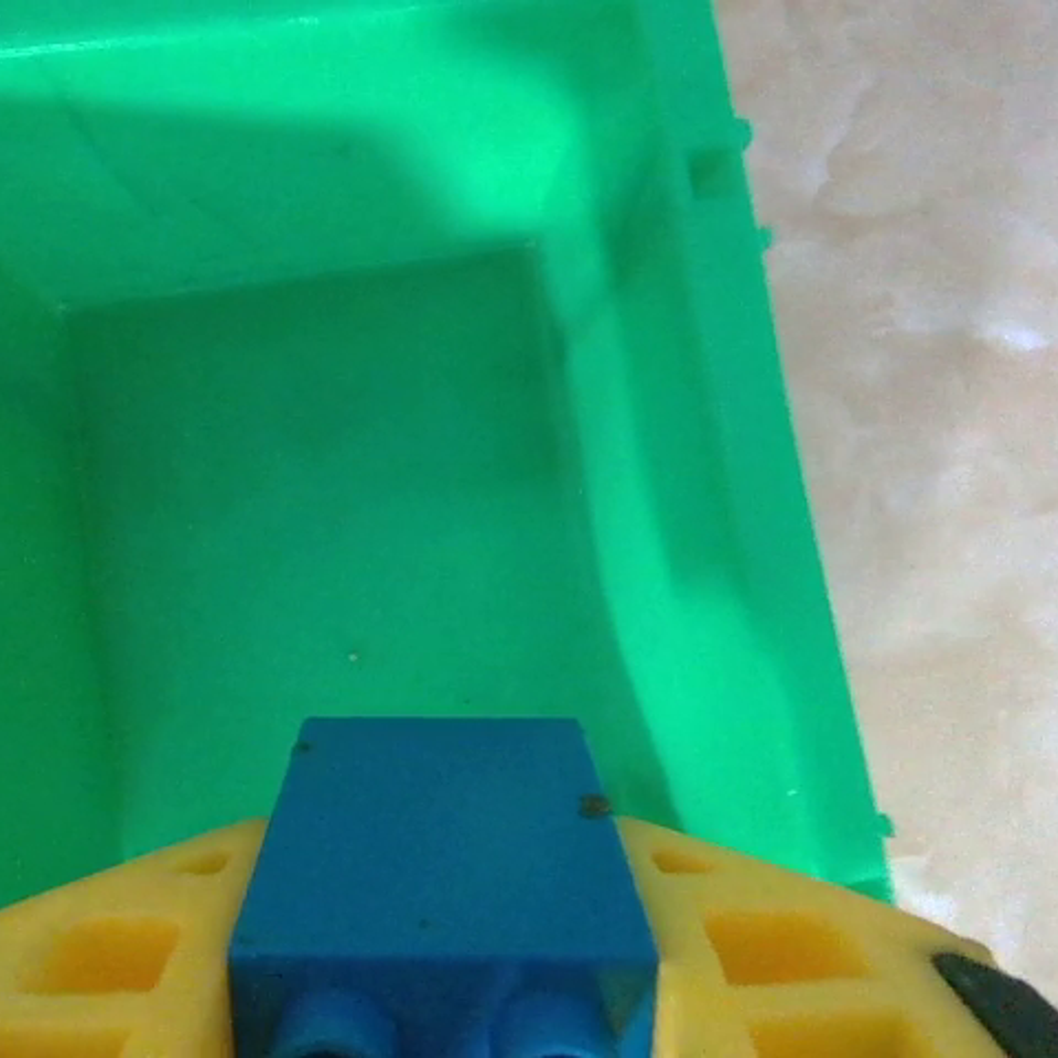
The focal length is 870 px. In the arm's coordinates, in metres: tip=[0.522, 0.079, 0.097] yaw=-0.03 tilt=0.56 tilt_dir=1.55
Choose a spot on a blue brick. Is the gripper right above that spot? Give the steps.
Blue brick: at (435, 849)
Where the gripper would land: (429, 866)
Offset right in the image ≈ 0.001 m
Offset up in the image ≈ 0.007 m
Image right, in the arm's axes = (cos(yaw), sin(yaw)) = (cos(-0.03), sin(-0.03)) = (1.000, -0.030)
Image up, in the arm's axes = (-sin(yaw), cos(yaw)) = (0.030, 1.000)
Move = offset right × image right + offset up × image up = 0.001 × (1.000, -0.030) + 0.007 × (0.030, 1.000) = (0.001, 0.007) m
New position = tip + move = (0.522, 0.079) + (0.001, 0.007) = (0.523, 0.086) m
Distance to move = √(0.001² + 0.007²) = 0.007 m
Lined up (within 0.02 m)? 0.007 < 0.02, so yes
